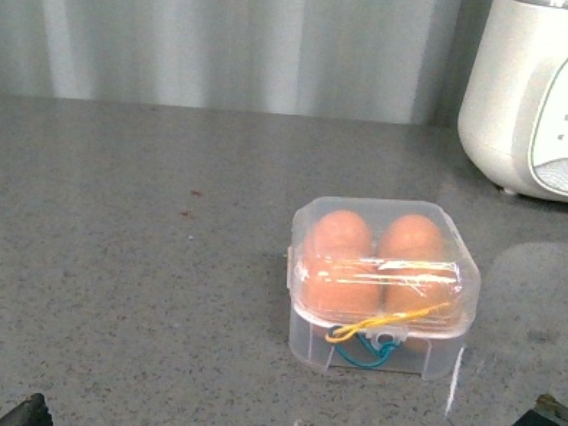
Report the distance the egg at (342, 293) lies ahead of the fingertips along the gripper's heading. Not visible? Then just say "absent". 18.0 centimetres
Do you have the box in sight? Yes
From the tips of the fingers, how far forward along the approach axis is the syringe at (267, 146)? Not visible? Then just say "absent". absent
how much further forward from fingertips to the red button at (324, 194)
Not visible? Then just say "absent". absent
